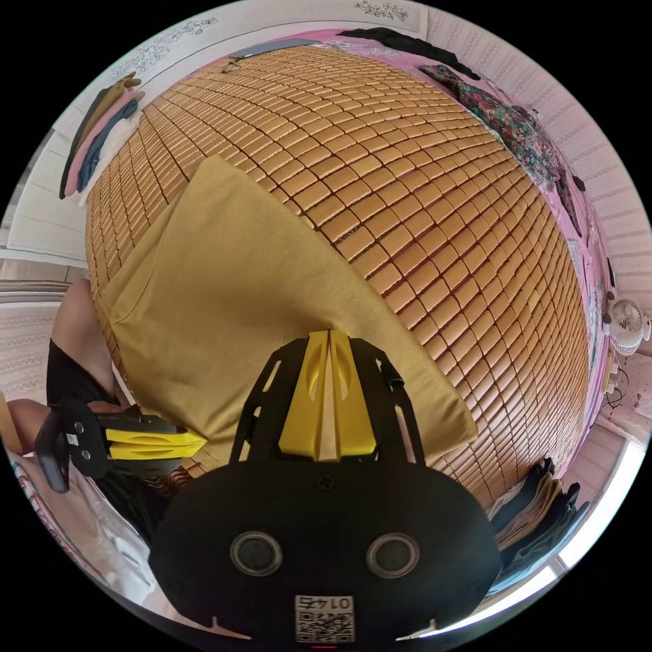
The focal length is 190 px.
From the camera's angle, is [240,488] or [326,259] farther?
[326,259]

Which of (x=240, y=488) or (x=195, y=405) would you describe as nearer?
(x=240, y=488)

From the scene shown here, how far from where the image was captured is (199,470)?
0.17 metres

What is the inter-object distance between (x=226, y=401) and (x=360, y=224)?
205 mm

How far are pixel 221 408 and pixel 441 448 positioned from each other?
23.5cm

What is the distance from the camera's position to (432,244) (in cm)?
15.7

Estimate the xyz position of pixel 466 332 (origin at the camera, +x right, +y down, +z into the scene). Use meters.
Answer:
(0.141, 0.000, 0.163)

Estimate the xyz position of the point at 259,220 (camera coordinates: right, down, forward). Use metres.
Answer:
(-0.061, -0.101, 0.149)

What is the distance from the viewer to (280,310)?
156 millimetres

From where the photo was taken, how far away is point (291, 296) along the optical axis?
0.15 meters

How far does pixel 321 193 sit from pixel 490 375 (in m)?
0.26

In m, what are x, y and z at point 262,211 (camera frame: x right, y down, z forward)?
(-0.059, -0.110, 0.149)

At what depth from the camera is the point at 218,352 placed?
157 millimetres

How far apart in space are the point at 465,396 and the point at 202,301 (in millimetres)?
280

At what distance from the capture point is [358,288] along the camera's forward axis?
15.6 cm

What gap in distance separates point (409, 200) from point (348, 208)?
6.4cm

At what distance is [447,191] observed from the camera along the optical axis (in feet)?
0.50

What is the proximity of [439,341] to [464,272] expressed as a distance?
77 millimetres

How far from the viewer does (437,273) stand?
159mm

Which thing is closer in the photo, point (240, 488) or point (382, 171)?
point (240, 488)

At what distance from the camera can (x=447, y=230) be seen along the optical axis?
0.511ft
